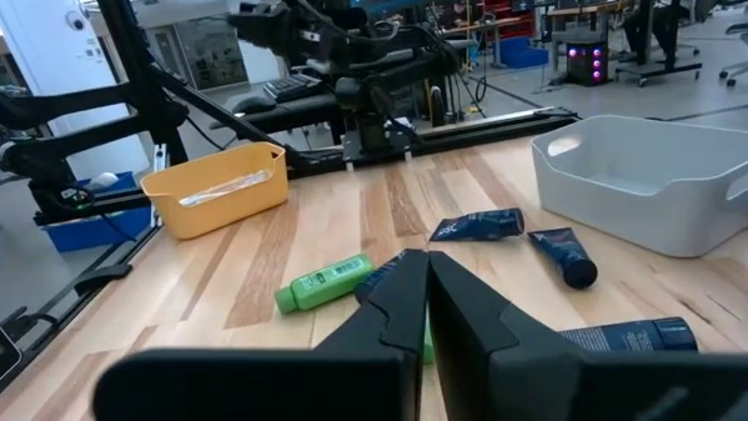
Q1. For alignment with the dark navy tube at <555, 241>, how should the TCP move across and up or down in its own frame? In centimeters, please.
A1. 15.0 cm right, 12.0 cm down

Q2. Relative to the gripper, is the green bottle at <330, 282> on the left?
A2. Yep

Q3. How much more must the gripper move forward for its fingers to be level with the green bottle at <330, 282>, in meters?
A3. 0.237 m

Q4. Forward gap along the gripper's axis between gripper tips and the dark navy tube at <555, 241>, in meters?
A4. 0.253 m

